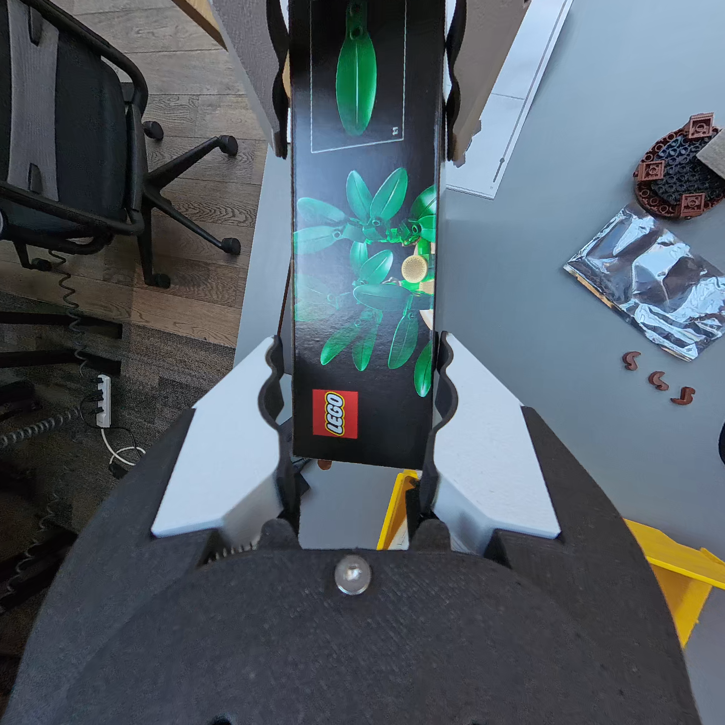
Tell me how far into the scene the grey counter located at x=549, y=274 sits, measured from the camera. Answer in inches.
13.1 inches or so.

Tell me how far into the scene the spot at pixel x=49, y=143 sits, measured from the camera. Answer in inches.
29.1 inches or so.

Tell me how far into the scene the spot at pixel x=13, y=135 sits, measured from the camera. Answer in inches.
26.9 inches or so.

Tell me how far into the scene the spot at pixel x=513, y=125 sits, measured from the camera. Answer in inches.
12.9 inches or so.

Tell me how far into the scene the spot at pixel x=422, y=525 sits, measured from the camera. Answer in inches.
2.4 inches or so.

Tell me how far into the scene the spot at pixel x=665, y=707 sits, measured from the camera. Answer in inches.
1.6 inches or so.

